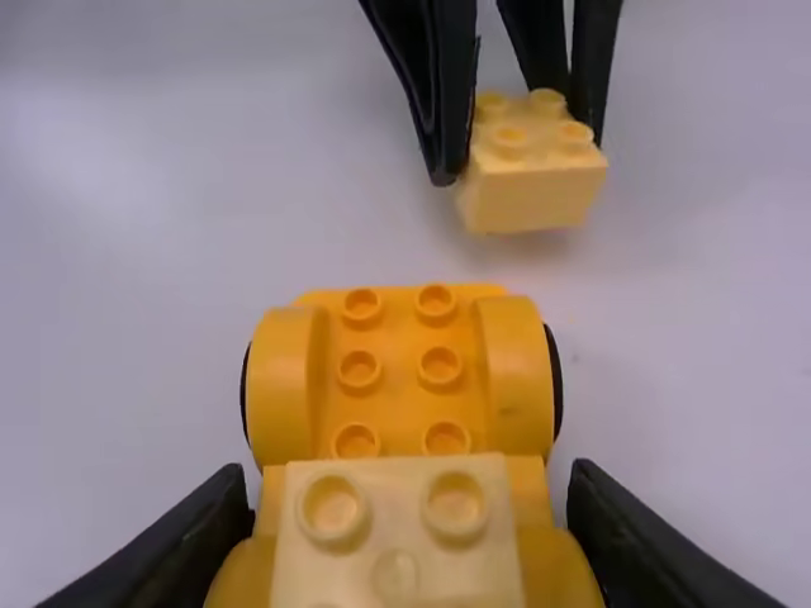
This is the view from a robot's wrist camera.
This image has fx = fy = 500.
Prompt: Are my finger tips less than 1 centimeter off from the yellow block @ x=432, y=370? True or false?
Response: false

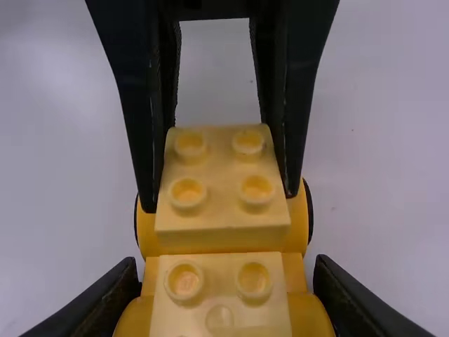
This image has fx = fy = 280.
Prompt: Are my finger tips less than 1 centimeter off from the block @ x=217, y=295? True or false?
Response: false

